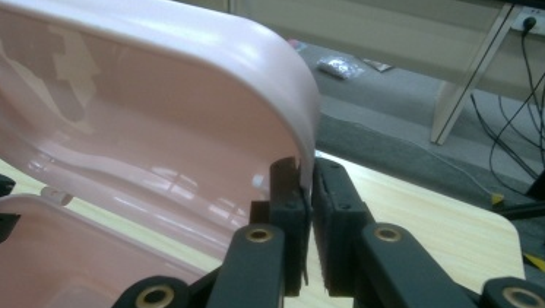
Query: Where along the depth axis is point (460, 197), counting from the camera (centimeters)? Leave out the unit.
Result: 125.5
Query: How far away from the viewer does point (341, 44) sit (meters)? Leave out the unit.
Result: 1.447
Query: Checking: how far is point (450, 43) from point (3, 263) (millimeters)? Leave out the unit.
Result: 1433
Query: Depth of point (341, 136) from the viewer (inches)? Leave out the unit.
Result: 58.1
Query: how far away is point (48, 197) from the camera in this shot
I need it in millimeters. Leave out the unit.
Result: 226
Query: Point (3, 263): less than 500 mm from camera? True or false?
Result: True
